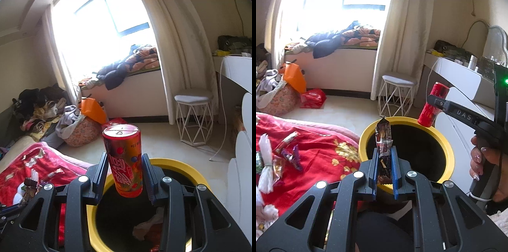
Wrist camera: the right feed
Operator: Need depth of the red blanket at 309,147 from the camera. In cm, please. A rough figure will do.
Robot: That's 28 cm.
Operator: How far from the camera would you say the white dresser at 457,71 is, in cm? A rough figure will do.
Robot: About 58 cm from the camera.
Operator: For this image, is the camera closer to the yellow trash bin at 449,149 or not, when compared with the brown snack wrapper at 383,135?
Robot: no
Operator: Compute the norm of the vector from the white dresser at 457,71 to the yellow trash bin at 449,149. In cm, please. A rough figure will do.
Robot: Around 55 cm.
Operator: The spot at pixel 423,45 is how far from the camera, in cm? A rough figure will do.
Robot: It's about 102 cm away.
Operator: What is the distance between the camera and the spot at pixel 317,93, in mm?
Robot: Close to 1329 mm.
